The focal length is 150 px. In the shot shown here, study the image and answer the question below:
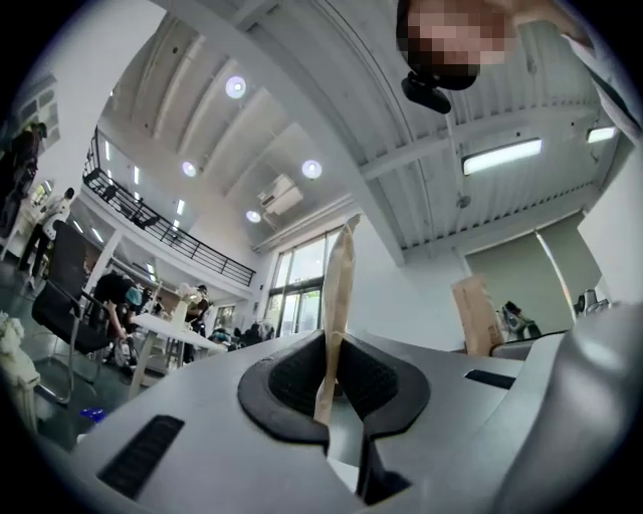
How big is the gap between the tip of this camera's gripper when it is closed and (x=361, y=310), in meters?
2.88

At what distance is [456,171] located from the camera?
1.17 meters

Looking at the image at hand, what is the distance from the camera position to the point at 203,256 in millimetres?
4694

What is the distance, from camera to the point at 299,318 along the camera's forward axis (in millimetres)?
3926

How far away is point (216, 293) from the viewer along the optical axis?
589.5cm

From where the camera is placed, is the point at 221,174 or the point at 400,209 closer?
the point at 400,209

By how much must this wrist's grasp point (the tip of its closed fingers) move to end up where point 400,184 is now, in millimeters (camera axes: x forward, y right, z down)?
(1551, 916, -933)

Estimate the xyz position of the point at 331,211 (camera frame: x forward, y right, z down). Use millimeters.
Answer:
(4614, 191, -1381)

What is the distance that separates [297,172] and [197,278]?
5025 mm

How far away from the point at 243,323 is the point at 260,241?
3.71 meters

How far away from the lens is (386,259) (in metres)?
2.94

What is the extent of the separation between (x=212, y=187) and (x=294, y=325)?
6306 mm

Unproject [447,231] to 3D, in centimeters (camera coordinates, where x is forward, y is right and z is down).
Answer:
(221.7, 212.7, -42.4)

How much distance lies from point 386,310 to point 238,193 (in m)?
6.49

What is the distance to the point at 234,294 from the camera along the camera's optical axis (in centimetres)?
528.1

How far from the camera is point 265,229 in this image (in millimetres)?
6767

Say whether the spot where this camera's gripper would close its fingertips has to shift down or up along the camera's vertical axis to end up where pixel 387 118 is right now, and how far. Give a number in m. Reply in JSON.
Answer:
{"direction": "up", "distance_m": 1.337}

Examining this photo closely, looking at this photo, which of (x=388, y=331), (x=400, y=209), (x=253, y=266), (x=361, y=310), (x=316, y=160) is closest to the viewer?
(x=400, y=209)

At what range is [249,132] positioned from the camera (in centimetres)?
370.8

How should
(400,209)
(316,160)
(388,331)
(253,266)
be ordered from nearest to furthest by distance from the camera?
(400,209)
(388,331)
(316,160)
(253,266)

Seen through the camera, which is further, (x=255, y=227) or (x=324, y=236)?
(x=255, y=227)

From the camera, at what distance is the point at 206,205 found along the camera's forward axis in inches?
196.29

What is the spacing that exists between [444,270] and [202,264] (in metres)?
6.64

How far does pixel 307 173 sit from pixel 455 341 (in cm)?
471.6

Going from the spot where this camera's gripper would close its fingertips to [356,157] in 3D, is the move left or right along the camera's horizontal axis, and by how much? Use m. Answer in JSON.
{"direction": "right", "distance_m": 0.325}

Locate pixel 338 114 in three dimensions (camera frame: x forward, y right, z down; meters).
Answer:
(1.101, 0.121, -1.295)

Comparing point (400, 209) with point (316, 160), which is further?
point (316, 160)
